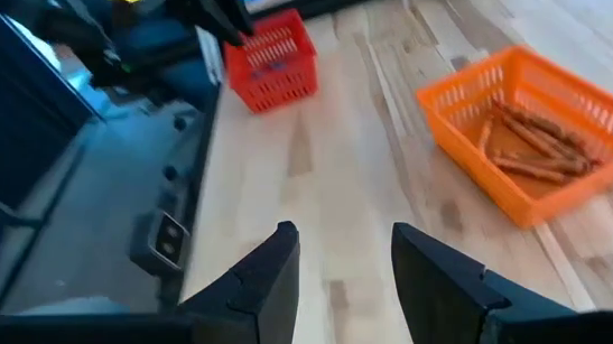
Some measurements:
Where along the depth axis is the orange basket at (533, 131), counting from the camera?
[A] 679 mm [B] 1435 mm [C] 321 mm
[C]
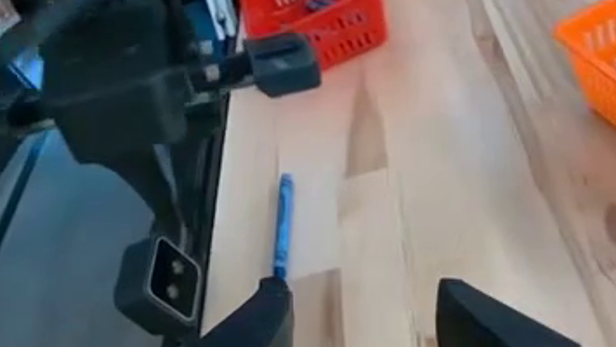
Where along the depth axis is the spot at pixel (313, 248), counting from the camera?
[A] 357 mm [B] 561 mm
[A]
